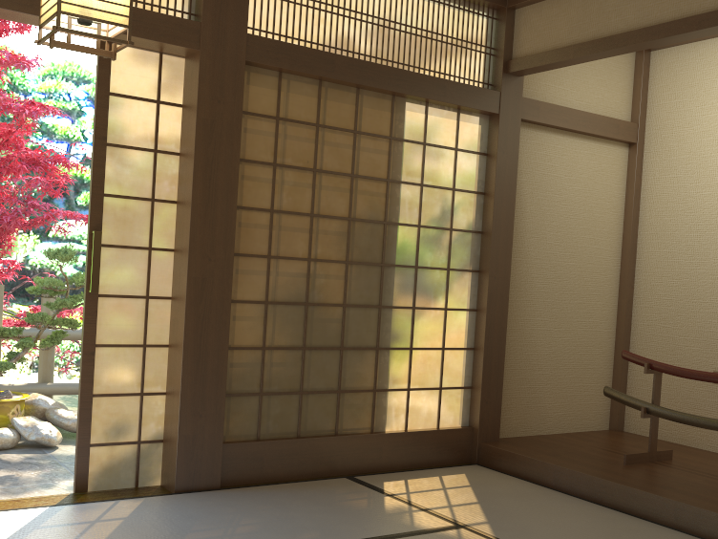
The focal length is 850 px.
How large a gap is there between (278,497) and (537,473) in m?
1.63

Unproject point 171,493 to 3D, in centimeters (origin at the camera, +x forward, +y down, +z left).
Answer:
(420, 112, 94)

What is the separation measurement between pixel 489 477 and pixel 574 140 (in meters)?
2.41

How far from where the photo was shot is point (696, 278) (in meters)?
5.79

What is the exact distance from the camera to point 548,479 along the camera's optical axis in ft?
16.1

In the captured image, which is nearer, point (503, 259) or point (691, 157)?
point (503, 259)

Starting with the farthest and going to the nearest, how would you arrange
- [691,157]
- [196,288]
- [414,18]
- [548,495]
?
[691,157] > [414,18] > [548,495] > [196,288]

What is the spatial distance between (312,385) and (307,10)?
6.82ft

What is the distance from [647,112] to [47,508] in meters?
4.80

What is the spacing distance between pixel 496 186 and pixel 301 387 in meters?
1.81

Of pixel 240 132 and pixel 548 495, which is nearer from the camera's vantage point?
pixel 240 132

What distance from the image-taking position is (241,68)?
437 centimetres

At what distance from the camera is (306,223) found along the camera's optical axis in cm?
473

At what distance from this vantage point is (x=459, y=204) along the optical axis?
5.36 meters

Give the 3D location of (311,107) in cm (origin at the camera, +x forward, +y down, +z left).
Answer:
(472, -90, 26)

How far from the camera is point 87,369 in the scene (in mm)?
4155

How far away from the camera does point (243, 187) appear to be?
177 inches

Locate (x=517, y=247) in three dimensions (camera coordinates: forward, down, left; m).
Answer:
(5.63, -0.14, -1.04)

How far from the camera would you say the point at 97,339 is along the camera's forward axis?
4.19 m

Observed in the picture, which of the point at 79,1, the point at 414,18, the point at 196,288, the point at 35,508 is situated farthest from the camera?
the point at 414,18

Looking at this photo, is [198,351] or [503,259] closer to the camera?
[198,351]

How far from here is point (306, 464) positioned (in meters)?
4.72

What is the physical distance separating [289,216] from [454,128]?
1311 millimetres
